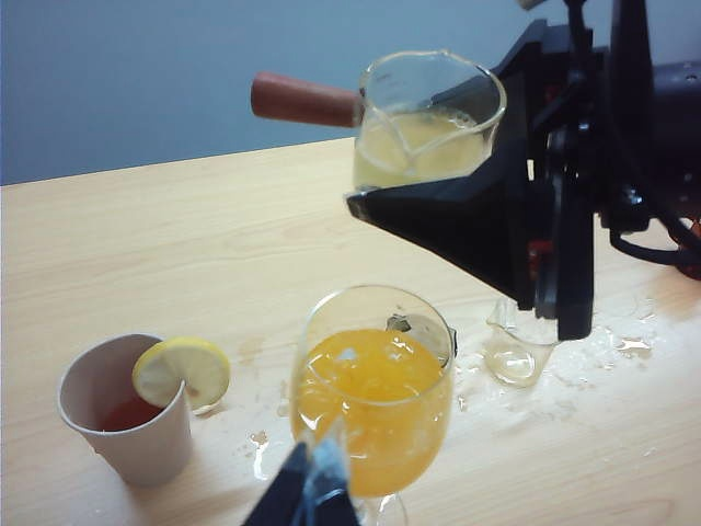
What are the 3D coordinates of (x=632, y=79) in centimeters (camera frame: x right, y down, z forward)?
(8.9, -6.0, 16.2)

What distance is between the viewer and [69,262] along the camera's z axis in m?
0.52

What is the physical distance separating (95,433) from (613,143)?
294 mm

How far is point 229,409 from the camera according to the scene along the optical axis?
1.318 feet

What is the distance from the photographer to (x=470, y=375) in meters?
0.44

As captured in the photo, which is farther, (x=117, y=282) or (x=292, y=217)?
(x=292, y=217)

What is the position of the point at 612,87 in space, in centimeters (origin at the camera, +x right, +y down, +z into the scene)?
(8.4, -5.9, 16.6)

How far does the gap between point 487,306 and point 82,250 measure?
428 millimetres

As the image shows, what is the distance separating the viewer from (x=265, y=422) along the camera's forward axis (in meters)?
0.40

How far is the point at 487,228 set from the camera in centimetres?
17.8

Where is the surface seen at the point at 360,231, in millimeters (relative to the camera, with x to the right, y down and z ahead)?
(1, -38, 579)

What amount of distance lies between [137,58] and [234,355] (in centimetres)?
94.6

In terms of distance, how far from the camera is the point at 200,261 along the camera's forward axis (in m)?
0.53

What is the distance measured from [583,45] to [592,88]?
0.01 m

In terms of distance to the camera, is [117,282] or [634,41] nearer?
[634,41]

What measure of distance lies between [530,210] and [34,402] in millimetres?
413

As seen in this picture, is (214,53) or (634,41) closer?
(634,41)

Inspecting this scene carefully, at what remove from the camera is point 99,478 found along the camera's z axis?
357 mm

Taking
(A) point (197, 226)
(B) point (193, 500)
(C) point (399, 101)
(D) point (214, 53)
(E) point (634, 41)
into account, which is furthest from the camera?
(D) point (214, 53)

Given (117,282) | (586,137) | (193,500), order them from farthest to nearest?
(117,282)
(193,500)
(586,137)

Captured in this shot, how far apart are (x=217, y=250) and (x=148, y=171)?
19.1 cm

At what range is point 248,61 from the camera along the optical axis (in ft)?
3.95

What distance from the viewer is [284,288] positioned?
0.50 metres
